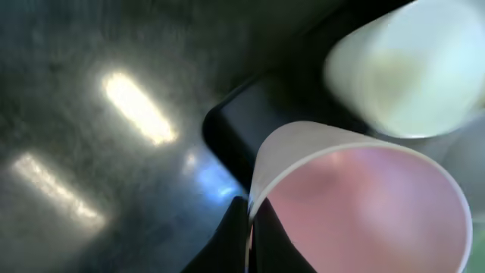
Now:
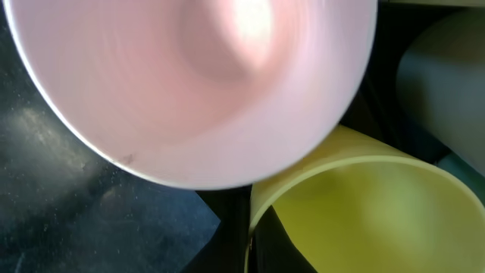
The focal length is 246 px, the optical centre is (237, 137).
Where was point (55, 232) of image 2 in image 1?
[146, 256]
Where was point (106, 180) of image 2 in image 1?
[184, 215]
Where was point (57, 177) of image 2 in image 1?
[152, 217]
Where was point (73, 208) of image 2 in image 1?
[160, 237]
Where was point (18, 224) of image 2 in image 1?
[121, 252]
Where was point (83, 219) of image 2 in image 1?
[166, 244]
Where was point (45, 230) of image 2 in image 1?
[138, 255]
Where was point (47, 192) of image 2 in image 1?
[144, 228]
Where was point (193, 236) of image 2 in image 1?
hidden
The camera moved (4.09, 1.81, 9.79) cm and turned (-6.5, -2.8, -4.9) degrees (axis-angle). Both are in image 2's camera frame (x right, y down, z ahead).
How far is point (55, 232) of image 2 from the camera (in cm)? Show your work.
Match in image 1: (146, 256)
Lens distortion: small
With the camera's turn undone = (146, 256) rotated by (6.5, 2.8, 4.9) degrees = (155, 215)
Disparity in x = 155 - 55 = 100 px
Pixels from centre = 155 - 237 = -82 px
Depth = (focal length * move right - pixels from centre * move ahead) / disparity = (246 * 4.09 - (-82) * 9.79) / 100 = (1006.14 - (-802.78)) / 100 = 1808.92 / 100 = 18.1 cm
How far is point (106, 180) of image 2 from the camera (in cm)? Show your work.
Match in image 1: (184, 215)
Lens distortion: small
With the camera's turn undone = (184, 215) rotated by (6.5, 2.8, 4.9) degrees = (193, 181)
Disparity in x = 193 - 106 = 87 px
Pixels from centre = 193 - 237 = -44 px
Depth = (focal length * move right - pixels from centre * move ahead) / disparity = (246 * 4.09 - (-44) * 9.79) / 87 = (1006.14 - (-430.76)) / 87 = 1436.9 / 87 = 16.5 cm
